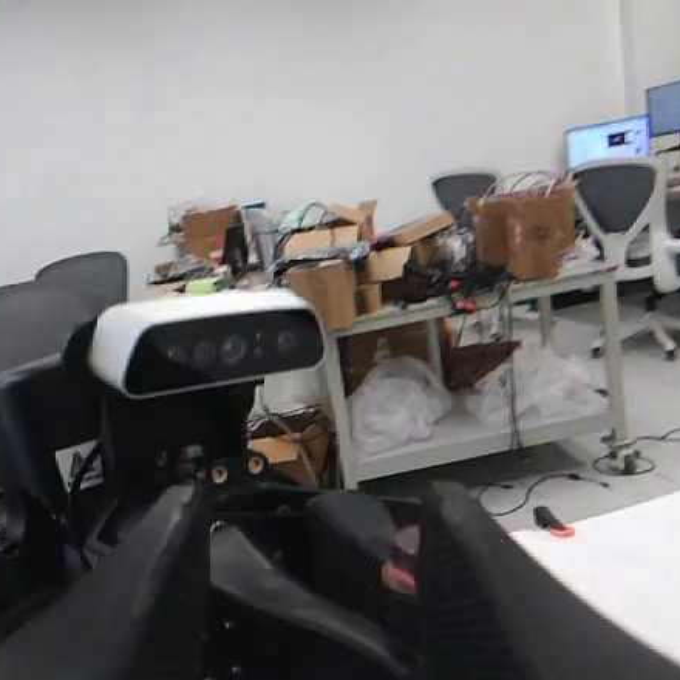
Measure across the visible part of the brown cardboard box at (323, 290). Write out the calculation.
True size ≈ 19.5 cm
Edges: (318, 263), (332, 329)
Size in the image = √((332 - 318)² + (329 - 263)²) = 67 px
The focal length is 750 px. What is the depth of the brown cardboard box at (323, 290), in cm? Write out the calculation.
Depth = focal length · true size / size in the image = 750 · 19.5 / 67 = 218.3 cm
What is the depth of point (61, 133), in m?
3.411
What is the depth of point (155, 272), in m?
3.535
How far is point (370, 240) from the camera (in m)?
2.409
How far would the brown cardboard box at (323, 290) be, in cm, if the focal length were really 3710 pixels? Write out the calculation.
Depth = focal length · true size / size in the image = 3710 · 19.5 / 67 = 1079.8 cm
